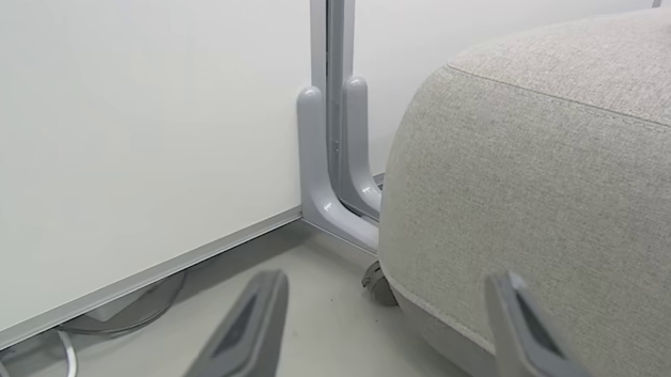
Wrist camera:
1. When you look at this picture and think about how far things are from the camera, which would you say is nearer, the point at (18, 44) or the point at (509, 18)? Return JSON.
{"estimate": "point at (18, 44)"}
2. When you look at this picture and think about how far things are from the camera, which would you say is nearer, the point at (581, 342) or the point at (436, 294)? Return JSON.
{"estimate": "point at (581, 342)"}
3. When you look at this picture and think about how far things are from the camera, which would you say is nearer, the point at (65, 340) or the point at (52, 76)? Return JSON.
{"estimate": "point at (52, 76)"}
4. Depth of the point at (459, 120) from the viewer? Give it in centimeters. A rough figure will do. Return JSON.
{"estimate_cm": 40}
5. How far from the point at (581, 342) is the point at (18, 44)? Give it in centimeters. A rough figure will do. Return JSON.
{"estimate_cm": 49}
